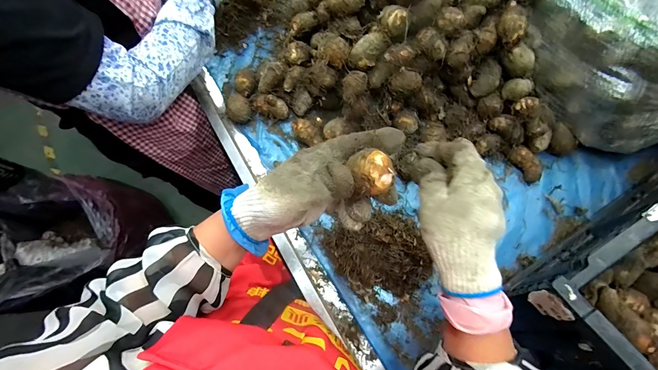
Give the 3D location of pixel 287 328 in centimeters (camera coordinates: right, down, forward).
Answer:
(-4.9, 16.7, 34.5)

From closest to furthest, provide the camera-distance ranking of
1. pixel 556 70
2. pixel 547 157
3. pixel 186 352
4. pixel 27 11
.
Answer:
pixel 186 352
pixel 27 11
pixel 556 70
pixel 547 157

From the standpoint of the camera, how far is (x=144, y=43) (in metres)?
0.436

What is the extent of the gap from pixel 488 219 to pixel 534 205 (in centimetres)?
31.4

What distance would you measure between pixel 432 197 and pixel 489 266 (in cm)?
7.8

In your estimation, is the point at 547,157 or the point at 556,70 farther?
the point at 547,157

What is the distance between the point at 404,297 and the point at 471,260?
0.227 m

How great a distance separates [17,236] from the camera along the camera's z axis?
41.46 inches

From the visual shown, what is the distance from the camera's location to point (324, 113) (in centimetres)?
58.1

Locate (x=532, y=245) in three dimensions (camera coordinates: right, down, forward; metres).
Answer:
(0.330, 0.098, 0.482)

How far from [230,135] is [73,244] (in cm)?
90.9

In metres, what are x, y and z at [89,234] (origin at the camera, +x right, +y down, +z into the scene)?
(-0.860, 0.179, 1.066)

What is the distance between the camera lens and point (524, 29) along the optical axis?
1.415ft

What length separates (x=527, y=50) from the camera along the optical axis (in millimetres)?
446

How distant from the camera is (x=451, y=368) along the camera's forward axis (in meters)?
0.279

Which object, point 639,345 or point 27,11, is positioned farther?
point 639,345

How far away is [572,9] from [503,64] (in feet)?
0.324

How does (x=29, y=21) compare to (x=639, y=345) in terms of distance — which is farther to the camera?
(x=639, y=345)

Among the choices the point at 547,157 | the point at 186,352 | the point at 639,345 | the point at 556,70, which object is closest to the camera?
the point at 186,352

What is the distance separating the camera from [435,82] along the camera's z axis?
0.529 meters

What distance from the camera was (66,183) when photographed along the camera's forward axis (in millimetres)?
1064

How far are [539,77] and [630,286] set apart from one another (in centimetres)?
33.0

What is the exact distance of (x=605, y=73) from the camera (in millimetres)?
409
